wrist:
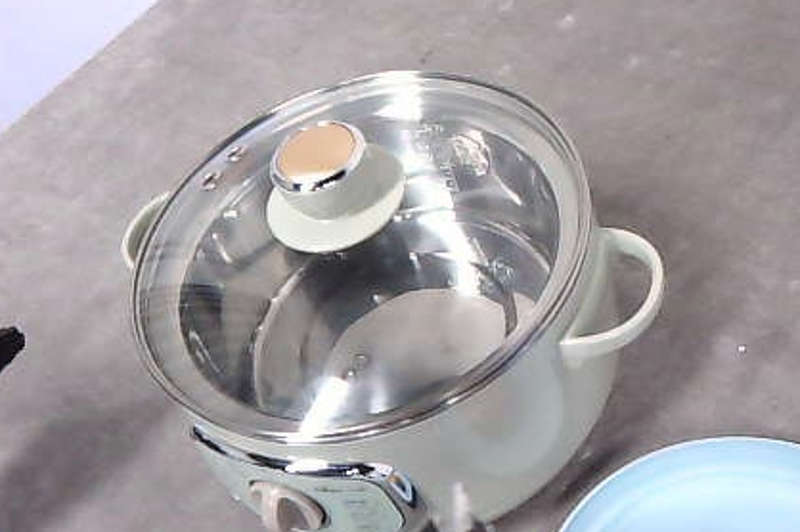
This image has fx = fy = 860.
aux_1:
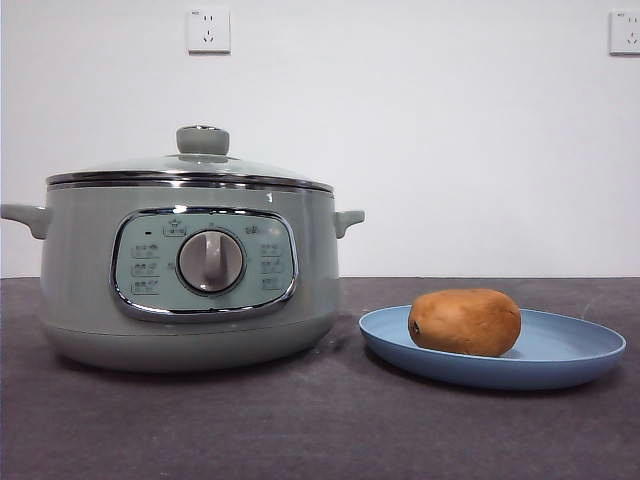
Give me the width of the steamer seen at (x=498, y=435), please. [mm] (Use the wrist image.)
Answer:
238 mm
